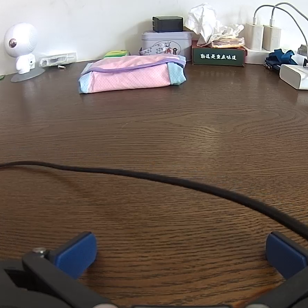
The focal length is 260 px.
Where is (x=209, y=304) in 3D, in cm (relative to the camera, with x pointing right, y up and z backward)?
(2.9, -8.2, -12.4)

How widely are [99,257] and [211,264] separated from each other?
7.1cm

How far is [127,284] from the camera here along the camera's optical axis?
13.9 centimetres

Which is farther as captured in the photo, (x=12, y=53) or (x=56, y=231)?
(x=12, y=53)

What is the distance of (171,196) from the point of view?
19.8 cm

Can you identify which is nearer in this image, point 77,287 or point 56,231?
point 77,287

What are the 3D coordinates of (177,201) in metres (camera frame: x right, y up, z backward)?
(0.017, -0.036, -0.193)

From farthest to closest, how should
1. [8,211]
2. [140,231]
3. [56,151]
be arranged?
1. [56,151]
2. [8,211]
3. [140,231]

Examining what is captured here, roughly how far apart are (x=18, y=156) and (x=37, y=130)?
5.6 centimetres

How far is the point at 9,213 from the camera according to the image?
0.191 metres

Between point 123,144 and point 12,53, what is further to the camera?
point 12,53

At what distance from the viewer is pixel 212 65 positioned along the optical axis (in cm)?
49.5

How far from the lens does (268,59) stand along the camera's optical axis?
0.492m

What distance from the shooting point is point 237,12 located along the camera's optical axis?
0.520 meters

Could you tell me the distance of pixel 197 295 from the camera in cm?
13.0

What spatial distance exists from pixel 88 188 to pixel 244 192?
12.7 centimetres

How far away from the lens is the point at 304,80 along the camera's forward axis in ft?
1.212

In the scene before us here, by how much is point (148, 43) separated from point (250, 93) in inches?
9.87

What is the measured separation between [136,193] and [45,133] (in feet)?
0.531

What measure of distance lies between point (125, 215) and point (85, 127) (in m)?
0.151

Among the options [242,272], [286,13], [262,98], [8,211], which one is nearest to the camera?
[242,272]

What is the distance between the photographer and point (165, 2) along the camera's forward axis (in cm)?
52.4

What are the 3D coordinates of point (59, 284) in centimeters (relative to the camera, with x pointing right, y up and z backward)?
(-2.9, -3.8, -6.7)
